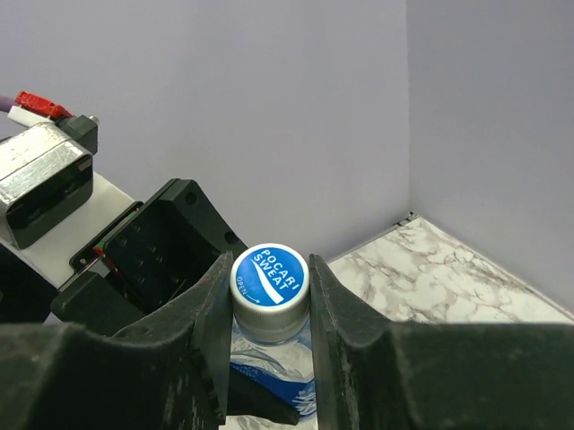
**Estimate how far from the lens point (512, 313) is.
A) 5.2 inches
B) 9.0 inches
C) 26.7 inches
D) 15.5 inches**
C)

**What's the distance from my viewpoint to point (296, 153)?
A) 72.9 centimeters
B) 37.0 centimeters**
A)

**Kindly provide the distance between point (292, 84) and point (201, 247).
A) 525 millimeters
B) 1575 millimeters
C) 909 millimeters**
A)

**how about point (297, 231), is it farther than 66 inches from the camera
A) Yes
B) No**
B)

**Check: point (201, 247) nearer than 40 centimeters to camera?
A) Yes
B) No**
A)

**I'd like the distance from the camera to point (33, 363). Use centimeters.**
3.2 centimeters

